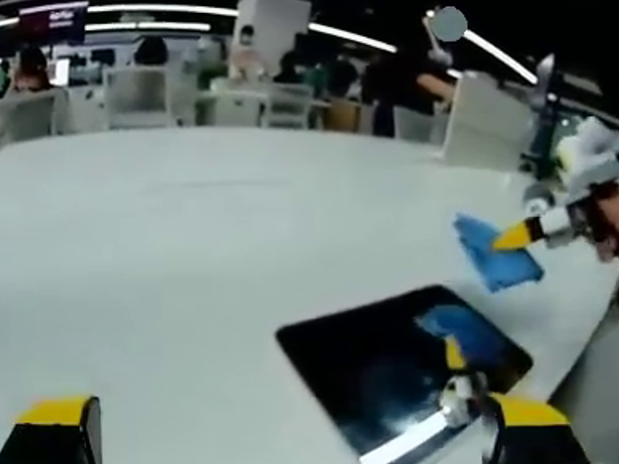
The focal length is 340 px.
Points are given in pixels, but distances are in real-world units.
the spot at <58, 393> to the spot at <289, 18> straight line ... 12.3 ft
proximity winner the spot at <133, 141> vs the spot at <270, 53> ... the spot at <133, 141>
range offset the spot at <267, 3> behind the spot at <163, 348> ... 8.8 ft
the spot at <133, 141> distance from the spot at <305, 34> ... 10.0 ft
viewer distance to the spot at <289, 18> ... 10.1 ft
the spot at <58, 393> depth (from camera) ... 0.6 ft
